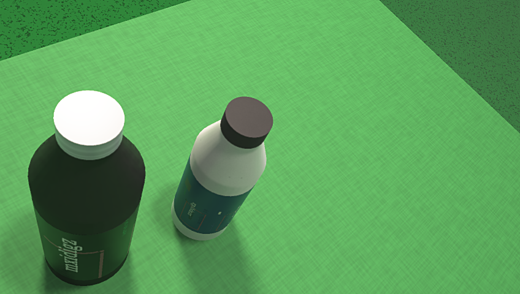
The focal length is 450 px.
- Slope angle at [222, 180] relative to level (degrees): 67
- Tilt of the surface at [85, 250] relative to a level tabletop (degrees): 90
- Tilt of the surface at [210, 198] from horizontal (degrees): 90
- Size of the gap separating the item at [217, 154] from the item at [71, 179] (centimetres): 3.7
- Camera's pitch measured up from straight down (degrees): 37
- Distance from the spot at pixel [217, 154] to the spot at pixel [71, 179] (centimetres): 9.2
